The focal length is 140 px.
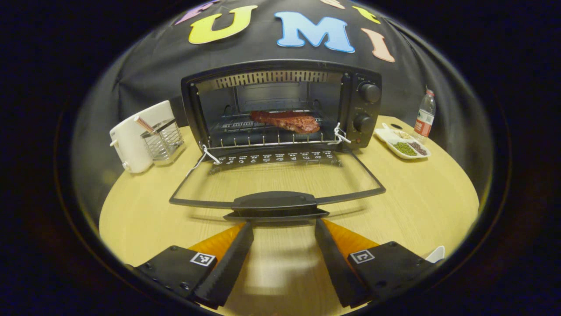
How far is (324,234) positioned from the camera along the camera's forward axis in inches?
4.27

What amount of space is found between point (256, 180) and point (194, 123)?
0.172 metres

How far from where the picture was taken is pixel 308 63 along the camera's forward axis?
0.163 metres

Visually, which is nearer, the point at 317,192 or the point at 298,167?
the point at 317,192

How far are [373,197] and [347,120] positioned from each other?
0.163m

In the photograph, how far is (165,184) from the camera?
0.763 ft

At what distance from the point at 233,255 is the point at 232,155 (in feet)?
0.772

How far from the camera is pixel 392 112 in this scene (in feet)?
1.815

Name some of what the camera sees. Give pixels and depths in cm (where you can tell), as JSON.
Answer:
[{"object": "wire basket", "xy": [164, 140]}, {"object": "broad curved handle", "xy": [274, 202], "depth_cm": 14.4}, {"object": "white divided tray", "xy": [405, 142]}, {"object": "smooth white toaster", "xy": [131, 140]}, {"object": "table", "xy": [416, 206]}, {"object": "wire rack", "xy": [245, 131]}]

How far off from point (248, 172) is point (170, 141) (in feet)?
0.854

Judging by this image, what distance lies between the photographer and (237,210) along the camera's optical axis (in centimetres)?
14.0

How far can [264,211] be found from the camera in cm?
14.2

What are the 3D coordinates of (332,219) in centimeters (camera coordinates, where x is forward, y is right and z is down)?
(16.6, 7.1, 9.1)

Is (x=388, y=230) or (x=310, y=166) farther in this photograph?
(x=310, y=166)

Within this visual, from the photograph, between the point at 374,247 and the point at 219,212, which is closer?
the point at 374,247

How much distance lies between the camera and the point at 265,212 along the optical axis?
14.3 cm

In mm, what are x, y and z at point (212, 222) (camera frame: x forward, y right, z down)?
(166, -98, 100)

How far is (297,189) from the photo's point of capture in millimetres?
214
